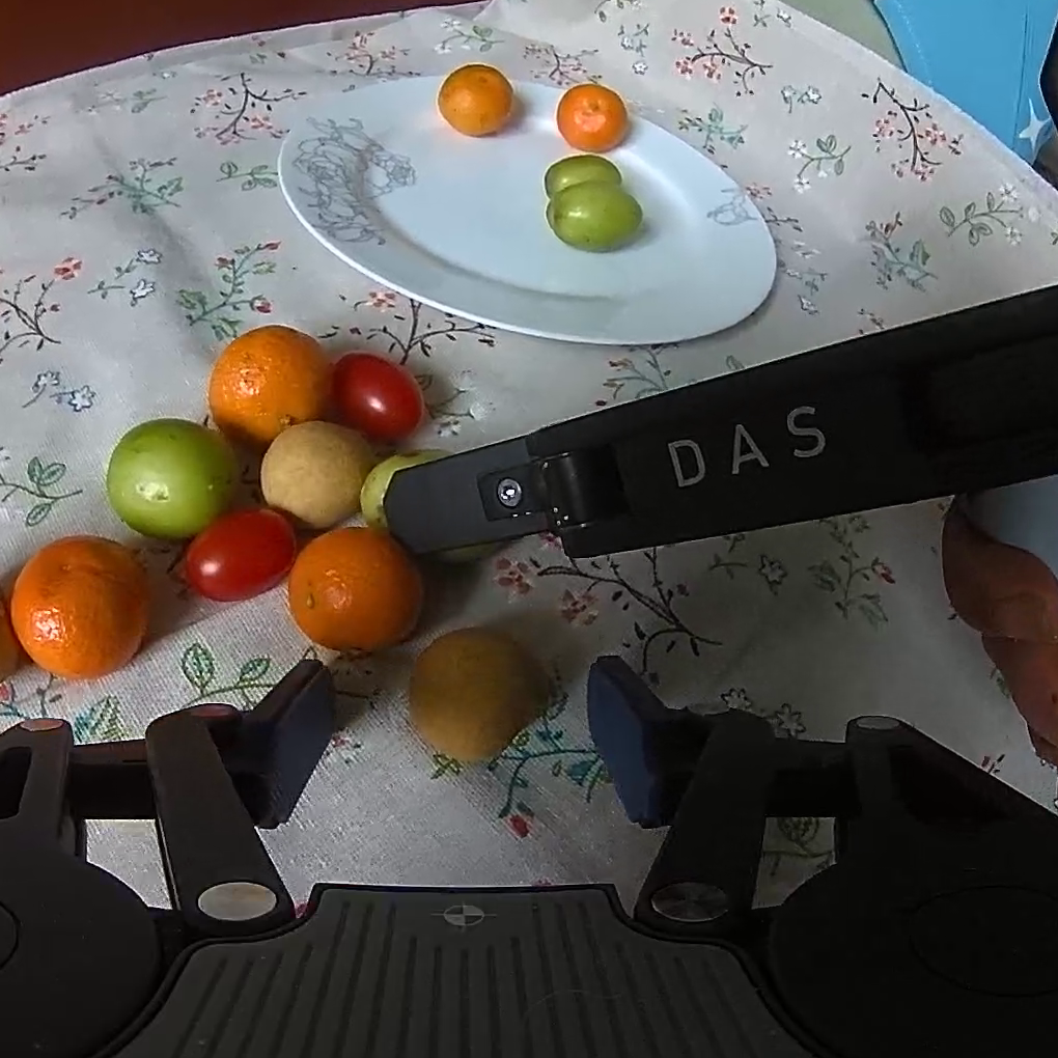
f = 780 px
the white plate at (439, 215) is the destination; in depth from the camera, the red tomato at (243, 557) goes farther
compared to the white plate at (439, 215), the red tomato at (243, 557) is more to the left in this shot.
